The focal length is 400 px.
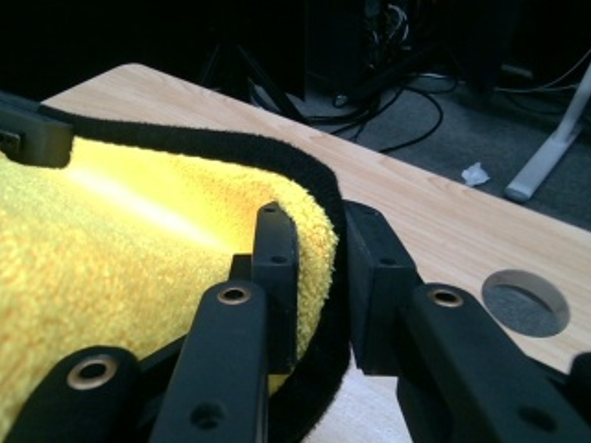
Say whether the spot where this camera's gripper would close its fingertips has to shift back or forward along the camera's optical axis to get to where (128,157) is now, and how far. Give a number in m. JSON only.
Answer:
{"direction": "forward", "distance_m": 0.049}

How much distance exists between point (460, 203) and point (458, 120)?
1353 millimetres

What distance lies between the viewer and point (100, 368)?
57 millimetres

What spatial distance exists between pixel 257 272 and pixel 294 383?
28 mm

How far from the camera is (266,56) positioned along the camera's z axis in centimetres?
146.0

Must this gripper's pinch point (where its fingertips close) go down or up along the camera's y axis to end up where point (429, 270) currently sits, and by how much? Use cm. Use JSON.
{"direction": "down", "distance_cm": 2.7}

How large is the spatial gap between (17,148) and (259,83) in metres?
1.305

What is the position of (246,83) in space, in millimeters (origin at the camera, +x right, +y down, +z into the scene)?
(-176, -494, 1433)

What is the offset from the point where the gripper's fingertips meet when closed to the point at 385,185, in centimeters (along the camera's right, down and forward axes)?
(6.9, -3.7, 22.6)

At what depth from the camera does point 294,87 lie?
1535 millimetres

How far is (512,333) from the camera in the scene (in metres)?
0.239

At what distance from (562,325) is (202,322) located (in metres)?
0.253

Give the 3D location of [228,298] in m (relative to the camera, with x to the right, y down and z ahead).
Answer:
(-0.012, 0.013, 0.070)

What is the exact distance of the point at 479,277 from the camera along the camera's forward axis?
0.269 m

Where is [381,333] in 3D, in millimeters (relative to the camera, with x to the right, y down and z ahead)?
(16, 21, 77)

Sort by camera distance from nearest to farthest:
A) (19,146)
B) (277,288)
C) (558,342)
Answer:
(277,288), (19,146), (558,342)

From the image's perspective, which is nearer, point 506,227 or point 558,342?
point 558,342

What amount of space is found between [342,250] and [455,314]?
3.4 centimetres

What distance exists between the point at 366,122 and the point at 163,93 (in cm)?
117.5

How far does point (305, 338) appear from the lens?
87mm

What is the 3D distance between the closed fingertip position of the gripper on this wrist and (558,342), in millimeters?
200

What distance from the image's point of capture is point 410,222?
1.009 feet

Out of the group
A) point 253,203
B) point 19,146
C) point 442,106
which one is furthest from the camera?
point 442,106

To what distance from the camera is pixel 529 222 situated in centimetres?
30.1

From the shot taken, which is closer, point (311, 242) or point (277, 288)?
point (277, 288)

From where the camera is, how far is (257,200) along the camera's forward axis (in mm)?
114

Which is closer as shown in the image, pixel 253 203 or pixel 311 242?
pixel 311 242
